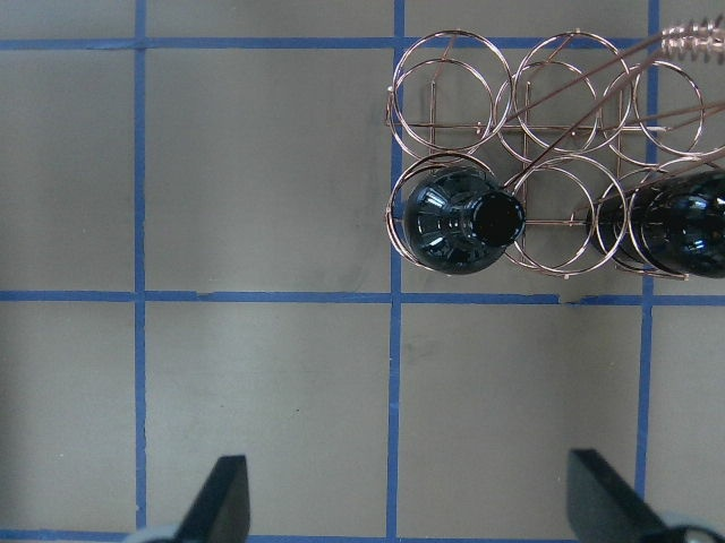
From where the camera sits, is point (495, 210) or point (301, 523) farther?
point (301, 523)

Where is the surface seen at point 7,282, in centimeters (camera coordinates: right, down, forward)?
(-34.9, 1.4, 50.3)

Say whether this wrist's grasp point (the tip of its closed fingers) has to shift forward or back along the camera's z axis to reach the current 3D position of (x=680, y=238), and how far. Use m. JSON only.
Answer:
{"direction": "forward", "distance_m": 0.179}

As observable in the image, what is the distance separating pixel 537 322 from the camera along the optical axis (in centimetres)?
49.7

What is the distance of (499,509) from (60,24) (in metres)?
0.624

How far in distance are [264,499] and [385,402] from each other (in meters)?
0.152

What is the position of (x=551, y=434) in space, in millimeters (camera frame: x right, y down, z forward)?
(174, 160, 502)

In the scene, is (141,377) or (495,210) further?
(141,377)

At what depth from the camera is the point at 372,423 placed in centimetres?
50.4

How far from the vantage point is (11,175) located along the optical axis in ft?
1.634

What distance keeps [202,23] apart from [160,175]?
0.486 ft

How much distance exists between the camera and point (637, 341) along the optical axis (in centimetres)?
49.6

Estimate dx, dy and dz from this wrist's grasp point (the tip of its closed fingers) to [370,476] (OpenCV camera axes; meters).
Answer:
(-0.009, 0.142, 0.347)

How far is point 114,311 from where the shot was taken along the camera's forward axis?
50.3 cm

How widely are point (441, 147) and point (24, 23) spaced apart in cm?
41.1

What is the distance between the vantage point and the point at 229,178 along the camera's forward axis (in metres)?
0.495

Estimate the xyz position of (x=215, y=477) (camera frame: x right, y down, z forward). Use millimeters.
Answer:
(-38, 52, 130)

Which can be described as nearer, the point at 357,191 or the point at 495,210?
the point at 495,210

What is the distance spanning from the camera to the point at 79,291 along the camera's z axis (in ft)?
1.647

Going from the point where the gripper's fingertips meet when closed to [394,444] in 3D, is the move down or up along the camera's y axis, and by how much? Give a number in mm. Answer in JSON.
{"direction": "down", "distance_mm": 110}

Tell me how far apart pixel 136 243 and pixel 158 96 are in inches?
5.53

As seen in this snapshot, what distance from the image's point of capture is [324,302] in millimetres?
500

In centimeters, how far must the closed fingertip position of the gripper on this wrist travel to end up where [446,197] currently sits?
19.7

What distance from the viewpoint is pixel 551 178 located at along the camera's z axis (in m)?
0.490

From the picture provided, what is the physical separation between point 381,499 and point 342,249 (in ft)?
0.805
